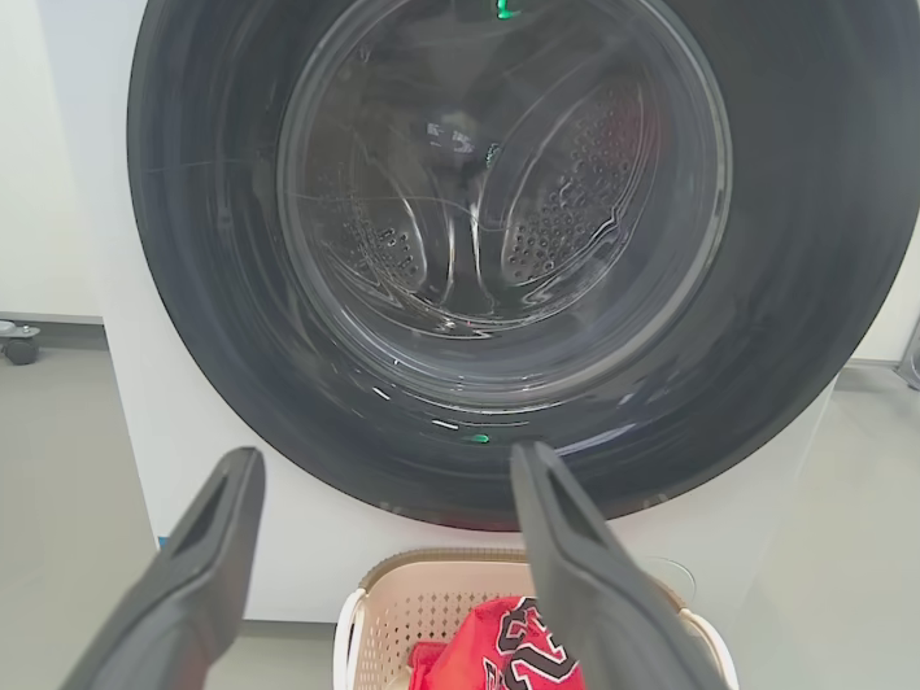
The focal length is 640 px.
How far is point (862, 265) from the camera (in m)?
0.362
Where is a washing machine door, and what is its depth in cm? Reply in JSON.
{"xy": [197, 219], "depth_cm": 43.5}
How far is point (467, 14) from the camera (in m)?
0.396
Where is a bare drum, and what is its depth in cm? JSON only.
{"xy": [501, 183], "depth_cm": 45.9}
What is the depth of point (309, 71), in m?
0.417
